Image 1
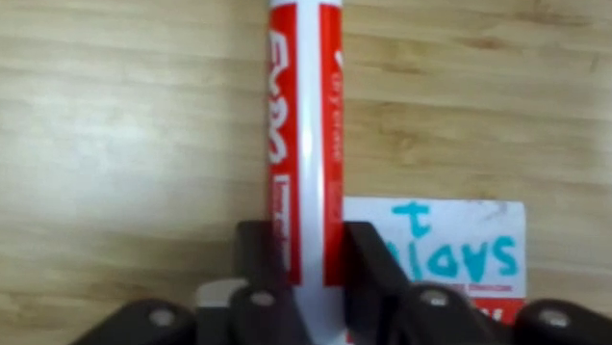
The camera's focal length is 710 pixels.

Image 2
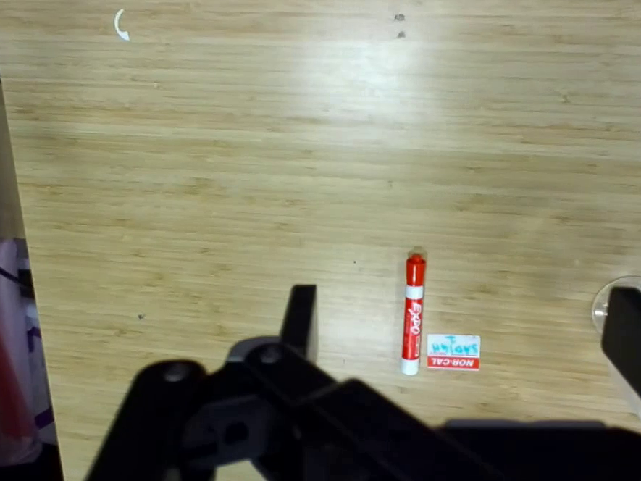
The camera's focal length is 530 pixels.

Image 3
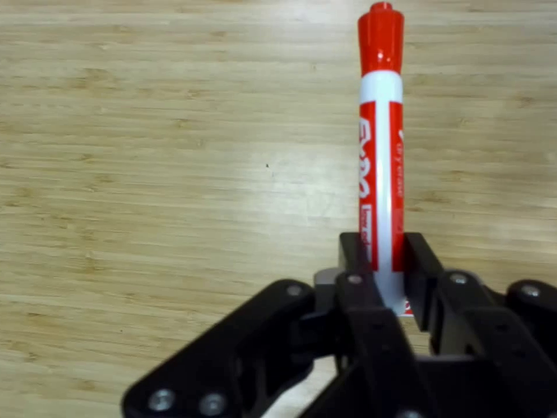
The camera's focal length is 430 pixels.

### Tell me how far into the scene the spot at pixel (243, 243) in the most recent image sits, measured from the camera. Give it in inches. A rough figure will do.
13 inches

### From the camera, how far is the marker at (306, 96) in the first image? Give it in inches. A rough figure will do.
6 inches

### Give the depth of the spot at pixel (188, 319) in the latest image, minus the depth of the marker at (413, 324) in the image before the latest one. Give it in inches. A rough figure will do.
-6 inches

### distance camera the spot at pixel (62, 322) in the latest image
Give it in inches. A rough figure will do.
14 inches

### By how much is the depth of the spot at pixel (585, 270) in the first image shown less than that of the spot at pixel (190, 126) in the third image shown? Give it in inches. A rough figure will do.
6 inches

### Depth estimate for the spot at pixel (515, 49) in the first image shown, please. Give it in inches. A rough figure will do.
7 inches

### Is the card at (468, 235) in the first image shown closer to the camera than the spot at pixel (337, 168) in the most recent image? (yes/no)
Yes

